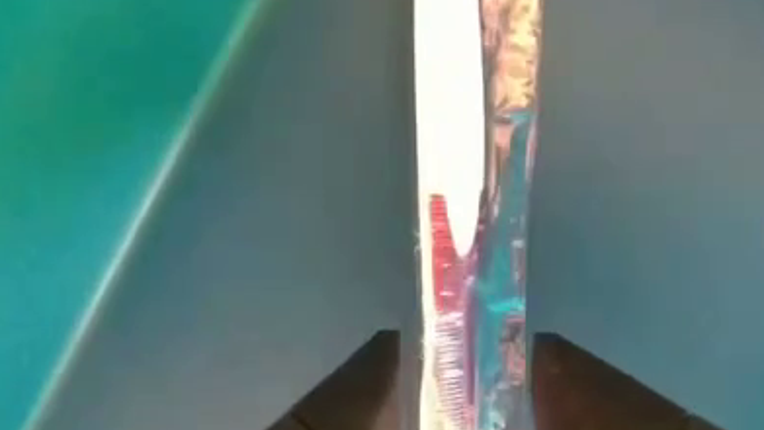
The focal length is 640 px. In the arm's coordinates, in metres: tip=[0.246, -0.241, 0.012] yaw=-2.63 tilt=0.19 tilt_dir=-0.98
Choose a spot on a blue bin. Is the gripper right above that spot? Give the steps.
Blue bin: at (143, 198)
Where the gripper would land: (472, 347)
Error right in the picture ≈ -0.066 m
Error up in the picture ≈ 0.026 m
Picture right, in the arm's axes = (cos(yaw), sin(yaw)) = (cos(-2.63), sin(-2.63)) = (-0.872, -0.490)
Picture up, in the arm's axes = (-sin(yaw), cos(yaw)) = (0.490, -0.872)
Move = error right × picture right + error up × picture up = -0.066 × (-0.872, -0.490) + 0.026 × (0.490, -0.872) = (0.070, 0.010) m
New position = tip + move = (0.246, -0.241) + (0.070, 0.010) = (0.316, -0.231) m
Distance to move = √(0.070² + 0.010²) = 0.071 m
Lined up (within 0.02 m)? 0.071 ≥ 0.02, so no
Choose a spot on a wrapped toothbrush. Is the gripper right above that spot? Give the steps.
Wrapped toothbrush: at (462, 417)
Where the gripper would land: (472, 347)
Error right in the picture ≈ -0.002 m
Error up in the picture ≈ -0.013 m
Picture right, in the arm's axes = (cos(yaw), sin(yaw)) = (cos(-2.63), sin(-2.63)) = (-0.872, -0.490)
Picture up, in the arm's axes = (-sin(yaw), cos(yaw)) = (0.490, -0.872)
Move = error right × picture right + error up × picture up = -0.002 × (-0.872, -0.490) + (-0.013) × (0.490, -0.872) = (-0.005, 0.012) m
New position = tip + move = (0.246, -0.241) + (-0.005, 0.012) = (0.241, -0.229) m
Distance to move = √((-0.005)² + 0.012²) = 0.013 m
Lined up (within 0.02 m)? 0.013 < 0.02, so yes
